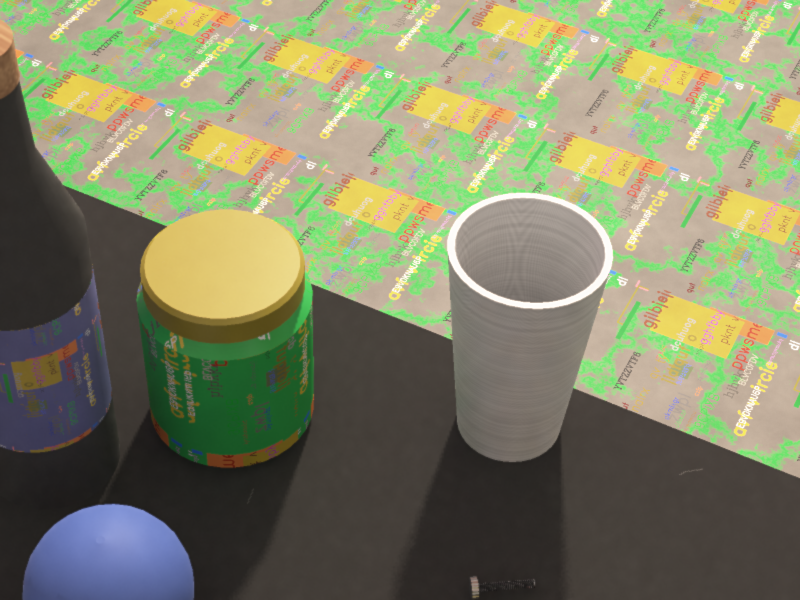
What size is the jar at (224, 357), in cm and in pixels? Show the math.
True size: about 11.4 cm
Edges: (223, 210), (226, 466)
Apparent size = sqrt((226 - 223)^2 + (466 - 210)^2) = 256 px
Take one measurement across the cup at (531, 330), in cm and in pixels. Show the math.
True size: about 6.0 cm
Edges: (451, 305), (585, 347)
Apparent size = sqrt((585 - 451)^2 + (347 - 305)^2) = 140 px
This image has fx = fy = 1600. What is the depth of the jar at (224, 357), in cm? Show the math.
Depth = focal length * true size / apparent size = 1600 * 11.4 / 256 = 71.2 cm
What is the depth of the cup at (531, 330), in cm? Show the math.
Depth = focal length * true size / apparent size = 1600 * 6.0 / 140 = 68.6 cm
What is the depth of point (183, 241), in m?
0.678
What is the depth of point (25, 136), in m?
0.579
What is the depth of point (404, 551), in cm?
68.9
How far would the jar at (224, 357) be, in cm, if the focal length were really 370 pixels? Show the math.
Depth = focal length * true size / apparent size = 370 * 11.4 / 256 = 16.5 cm
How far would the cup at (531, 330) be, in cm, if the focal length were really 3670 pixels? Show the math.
Depth = focal length * true size / apparent size = 3670 * 6.0 / 140 = 157.3 cm
